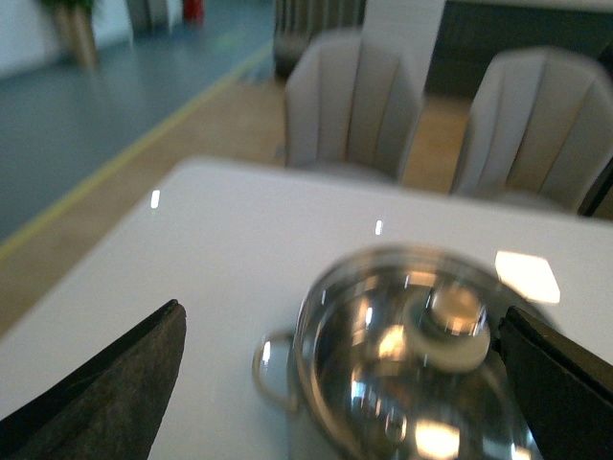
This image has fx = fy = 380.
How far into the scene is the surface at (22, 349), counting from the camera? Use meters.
0.45 m
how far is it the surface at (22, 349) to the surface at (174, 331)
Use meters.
0.49 m
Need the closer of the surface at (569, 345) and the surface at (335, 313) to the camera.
the surface at (569, 345)
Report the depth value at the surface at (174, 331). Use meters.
0.09 m
